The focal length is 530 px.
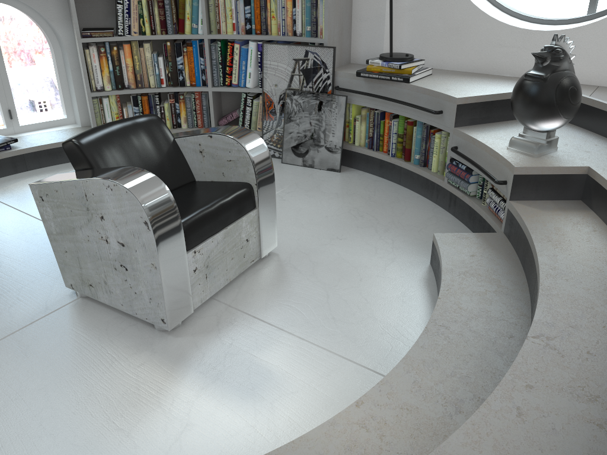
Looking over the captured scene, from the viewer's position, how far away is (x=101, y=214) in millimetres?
2074

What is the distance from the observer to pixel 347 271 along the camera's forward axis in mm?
2613

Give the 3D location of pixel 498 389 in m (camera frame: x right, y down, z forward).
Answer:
(0.52, 0.48, 1.41)

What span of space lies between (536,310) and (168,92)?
3.54m

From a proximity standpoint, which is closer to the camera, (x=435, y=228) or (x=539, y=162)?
(x=539, y=162)

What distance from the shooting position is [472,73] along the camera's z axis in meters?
3.61

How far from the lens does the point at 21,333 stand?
219cm

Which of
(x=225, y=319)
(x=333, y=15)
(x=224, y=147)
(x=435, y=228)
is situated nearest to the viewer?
(x=225, y=319)

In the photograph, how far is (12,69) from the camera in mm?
26815

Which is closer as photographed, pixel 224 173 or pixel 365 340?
pixel 365 340

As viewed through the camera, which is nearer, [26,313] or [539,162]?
[26,313]

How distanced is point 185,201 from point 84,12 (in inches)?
97.1

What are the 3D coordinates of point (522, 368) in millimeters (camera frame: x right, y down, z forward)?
(619, 444, 1486)

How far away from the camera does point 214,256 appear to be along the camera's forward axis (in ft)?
7.59

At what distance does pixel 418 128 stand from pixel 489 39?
2.61 ft

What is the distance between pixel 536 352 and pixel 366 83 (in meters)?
2.42

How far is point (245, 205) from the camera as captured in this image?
8.08 ft

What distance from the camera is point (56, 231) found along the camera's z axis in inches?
90.4

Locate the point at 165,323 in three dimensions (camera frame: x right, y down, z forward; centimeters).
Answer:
(-56, 45, 213)

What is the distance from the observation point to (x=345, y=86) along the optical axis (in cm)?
370

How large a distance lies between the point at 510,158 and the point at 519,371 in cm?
135

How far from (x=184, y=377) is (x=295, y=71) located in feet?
8.23

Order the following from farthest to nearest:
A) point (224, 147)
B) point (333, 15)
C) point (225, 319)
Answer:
point (333, 15)
point (224, 147)
point (225, 319)
